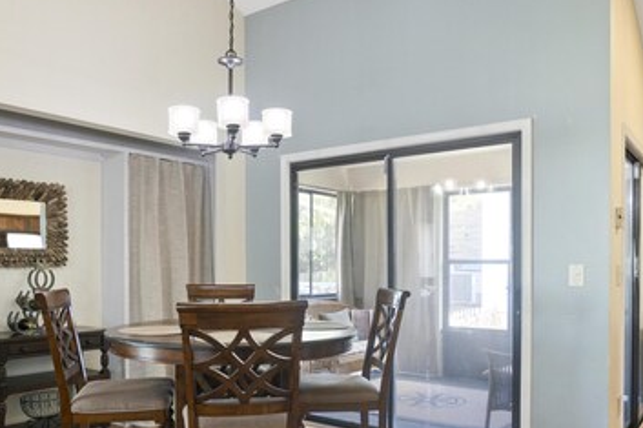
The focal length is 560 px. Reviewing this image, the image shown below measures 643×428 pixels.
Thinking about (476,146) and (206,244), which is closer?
(476,146)

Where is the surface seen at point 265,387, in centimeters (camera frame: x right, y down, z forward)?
(-22, 66, 207)

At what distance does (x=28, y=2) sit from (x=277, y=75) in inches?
73.8

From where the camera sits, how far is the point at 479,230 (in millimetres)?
3704

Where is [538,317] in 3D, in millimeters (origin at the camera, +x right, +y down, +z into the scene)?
(1291, 627, 3303)

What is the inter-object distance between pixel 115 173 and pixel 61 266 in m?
0.84

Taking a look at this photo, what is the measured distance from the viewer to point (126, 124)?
4061mm

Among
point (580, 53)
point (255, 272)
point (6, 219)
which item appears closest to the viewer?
point (580, 53)

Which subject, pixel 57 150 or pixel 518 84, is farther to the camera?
pixel 57 150

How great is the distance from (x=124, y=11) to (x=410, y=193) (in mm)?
2429

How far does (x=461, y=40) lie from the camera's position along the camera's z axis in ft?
12.3

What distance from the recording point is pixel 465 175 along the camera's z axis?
12.4 ft

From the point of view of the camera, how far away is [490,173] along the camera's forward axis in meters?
3.67

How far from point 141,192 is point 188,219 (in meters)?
0.49

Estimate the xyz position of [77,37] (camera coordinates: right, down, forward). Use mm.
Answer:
(-1624, -1160, 3802)

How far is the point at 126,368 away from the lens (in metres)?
4.28

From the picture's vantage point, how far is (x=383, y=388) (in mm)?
2695

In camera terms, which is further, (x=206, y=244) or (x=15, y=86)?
(x=206, y=244)

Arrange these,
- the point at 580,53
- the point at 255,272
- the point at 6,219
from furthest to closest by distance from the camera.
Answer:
the point at 255,272 → the point at 6,219 → the point at 580,53

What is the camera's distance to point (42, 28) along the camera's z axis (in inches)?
142

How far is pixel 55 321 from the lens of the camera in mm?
2521

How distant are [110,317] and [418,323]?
2431 mm

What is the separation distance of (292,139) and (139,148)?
122 centimetres
